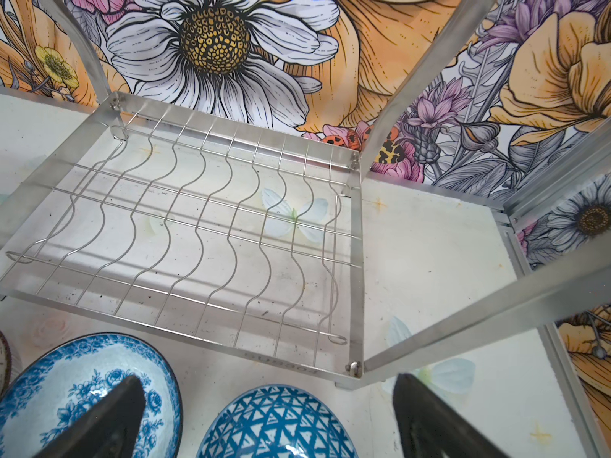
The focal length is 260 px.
Input: Would the steel dish rack at (183, 226) be on the right or left hand side of a person facing the camera head-on?
Output: right
Input: Is the part of the blue floral bowl at (73, 376) lost if only the right half of the frame is kept?
Output: yes
